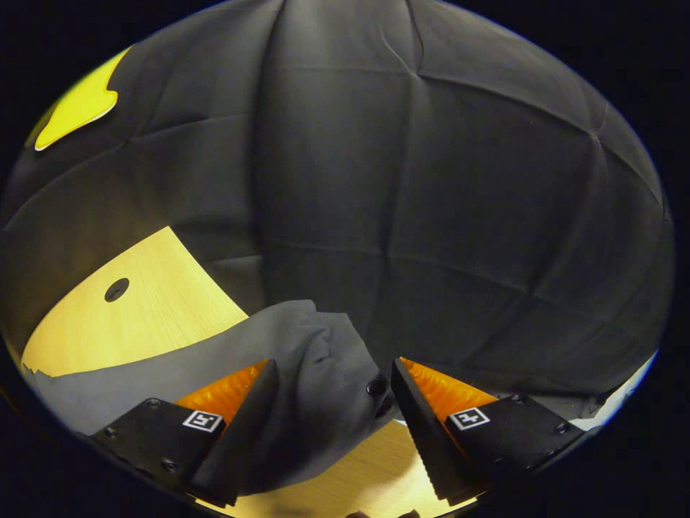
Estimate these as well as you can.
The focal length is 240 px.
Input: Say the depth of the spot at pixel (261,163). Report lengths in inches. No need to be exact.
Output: 16 inches
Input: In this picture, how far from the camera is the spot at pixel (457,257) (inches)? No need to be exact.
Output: 16 inches
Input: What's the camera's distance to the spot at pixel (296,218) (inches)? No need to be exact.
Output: 19 inches
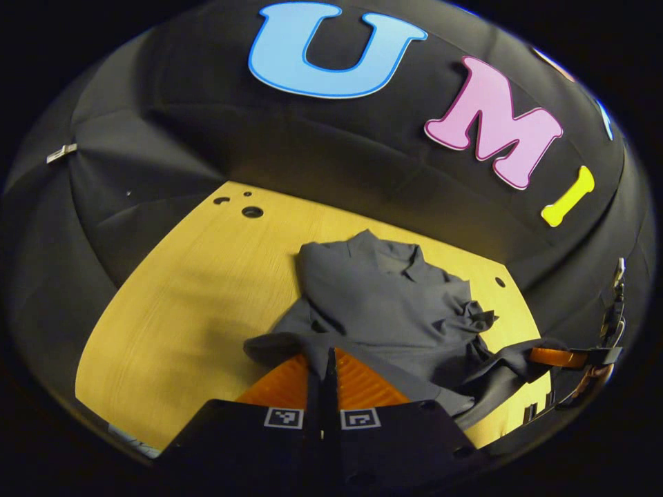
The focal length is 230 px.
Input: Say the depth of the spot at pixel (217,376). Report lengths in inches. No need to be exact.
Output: 9 inches
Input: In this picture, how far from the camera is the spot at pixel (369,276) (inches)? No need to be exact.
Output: 14 inches
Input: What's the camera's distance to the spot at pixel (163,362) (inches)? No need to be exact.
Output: 8 inches
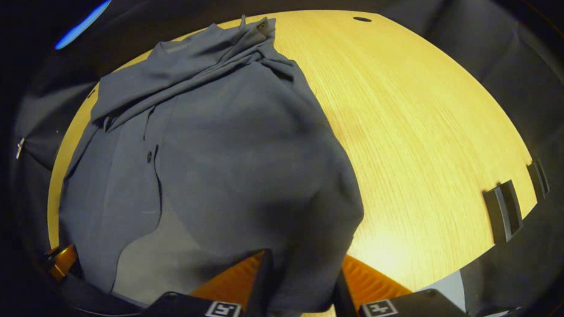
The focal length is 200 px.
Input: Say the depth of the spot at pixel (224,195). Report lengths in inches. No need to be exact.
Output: 6 inches
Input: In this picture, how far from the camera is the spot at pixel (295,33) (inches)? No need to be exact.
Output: 13 inches
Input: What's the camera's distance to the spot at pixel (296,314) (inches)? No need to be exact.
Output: 4 inches
